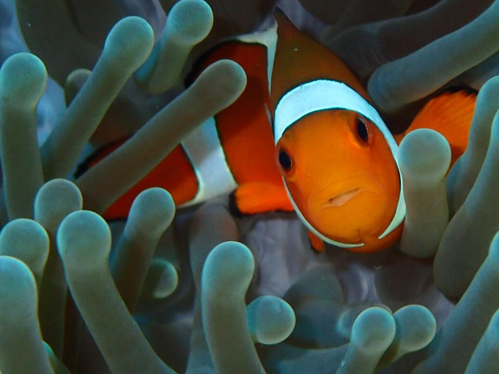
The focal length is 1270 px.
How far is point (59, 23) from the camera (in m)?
0.181
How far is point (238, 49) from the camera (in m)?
0.187
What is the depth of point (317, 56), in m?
0.178
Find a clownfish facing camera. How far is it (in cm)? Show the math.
Location: (300, 144)
Endpoints: (89, 158), (463, 150)
Apparent span = sqrt((463 - 89)^2 + (158 - 150)^2) = 374 px
True span ≈ 5.2 cm
Depth = focal length * true span / apparent span = 1270 * 5.2 / 374 = 17.7 cm
